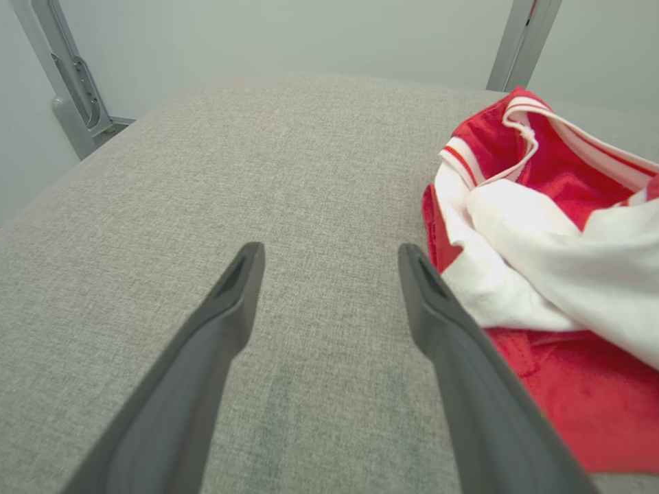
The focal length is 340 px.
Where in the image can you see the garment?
(576, 274)

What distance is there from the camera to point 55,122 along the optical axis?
0.61 metres

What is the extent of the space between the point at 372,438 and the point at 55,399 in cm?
13.7

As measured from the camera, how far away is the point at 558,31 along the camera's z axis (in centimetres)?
55.3

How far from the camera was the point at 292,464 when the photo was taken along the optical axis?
12.9 cm

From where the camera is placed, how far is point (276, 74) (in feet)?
1.27

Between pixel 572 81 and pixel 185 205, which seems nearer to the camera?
pixel 185 205

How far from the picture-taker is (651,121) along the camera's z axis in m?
0.31

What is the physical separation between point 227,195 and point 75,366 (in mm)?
126

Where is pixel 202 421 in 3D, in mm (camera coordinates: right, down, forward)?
(-25, 34, 66)

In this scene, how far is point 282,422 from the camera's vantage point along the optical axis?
13.7cm

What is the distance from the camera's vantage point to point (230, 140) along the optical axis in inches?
10.75

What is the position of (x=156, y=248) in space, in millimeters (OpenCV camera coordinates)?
(-100, 0, 193)

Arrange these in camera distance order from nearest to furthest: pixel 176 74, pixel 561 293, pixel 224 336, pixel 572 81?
pixel 224 336 < pixel 561 293 < pixel 572 81 < pixel 176 74

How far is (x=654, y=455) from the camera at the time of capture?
12.5cm

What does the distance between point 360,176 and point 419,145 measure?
0.07 meters

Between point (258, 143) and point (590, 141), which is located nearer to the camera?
point (590, 141)

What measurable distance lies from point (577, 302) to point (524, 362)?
1.23 inches
